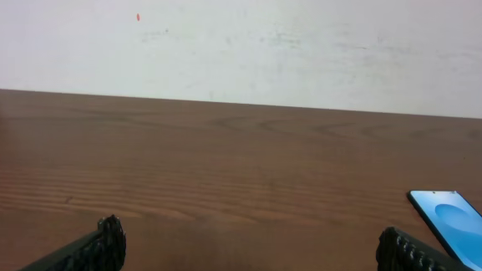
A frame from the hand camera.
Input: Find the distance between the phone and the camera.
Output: 11.8 in
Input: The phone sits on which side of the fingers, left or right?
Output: right
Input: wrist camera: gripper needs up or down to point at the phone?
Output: down
